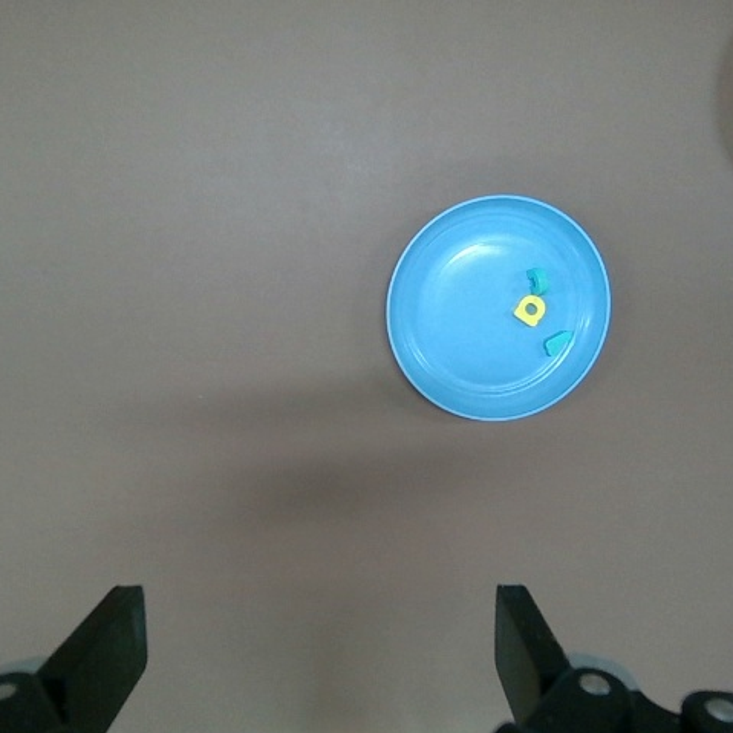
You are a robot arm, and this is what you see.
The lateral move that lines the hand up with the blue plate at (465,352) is 10.6 centimetres to the right.
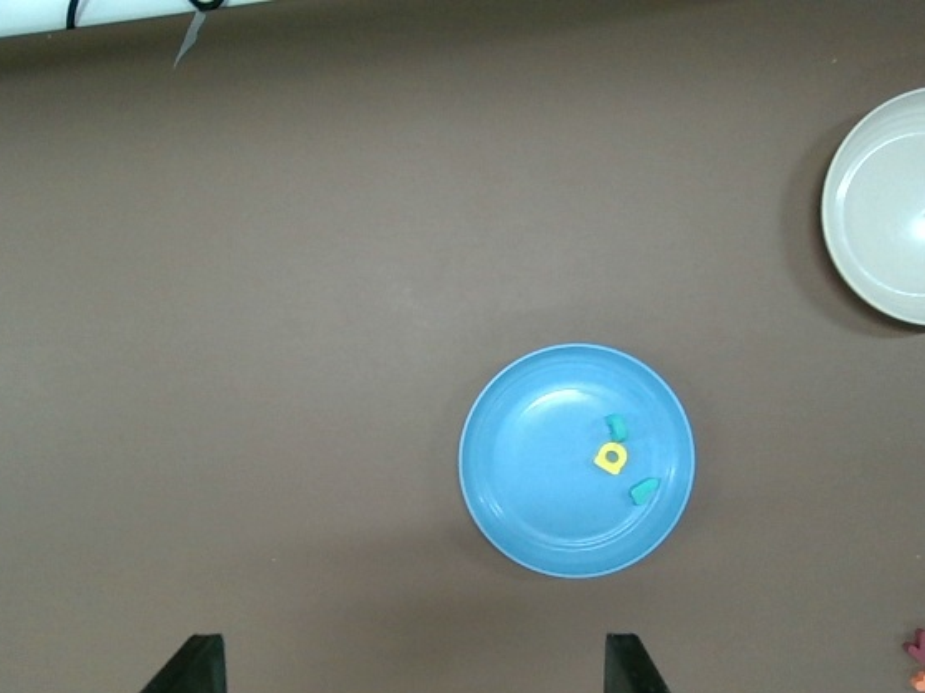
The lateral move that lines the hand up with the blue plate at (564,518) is 10.2 centimetres to the right.
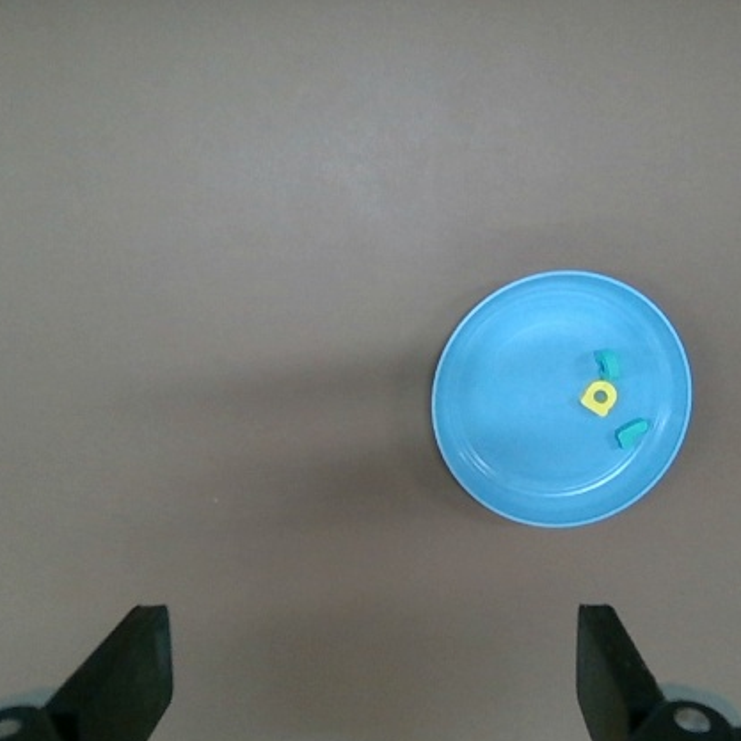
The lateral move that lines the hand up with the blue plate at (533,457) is 9.9 centimetres to the right.
